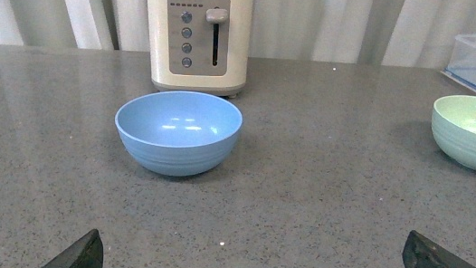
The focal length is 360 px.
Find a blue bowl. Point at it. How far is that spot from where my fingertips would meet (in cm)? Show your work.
Where the fingertips would meet: at (247, 243), depth ≈ 10.2 cm
Blue bowl: at (176, 132), depth ≈ 43.8 cm
Forward = object depth − fingertip depth = 43.8 − 10.2 = 33.6 cm
Right of the fingertips ≈ -5.6 cm
Down from the fingertips ≈ -6.3 cm
Total distance = √(forward² + right² + down²) = √(33.6² + (-5.6)² + (-6.3)²) = 34.6 cm
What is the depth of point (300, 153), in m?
0.44
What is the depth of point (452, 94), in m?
0.64
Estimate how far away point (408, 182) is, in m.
0.39
